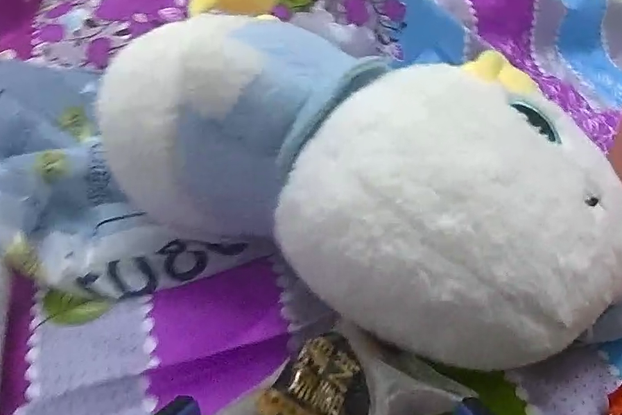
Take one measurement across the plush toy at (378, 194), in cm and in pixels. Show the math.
Real size ≈ 9.1 cm
Edge pixels: (322, 299), (447, 65)
Apparent size = sqrt((447 - 322)^2 + (299 - 65)^2) = 265 px
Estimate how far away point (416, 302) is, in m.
0.150
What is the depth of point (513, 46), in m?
0.452
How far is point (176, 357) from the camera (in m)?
0.214
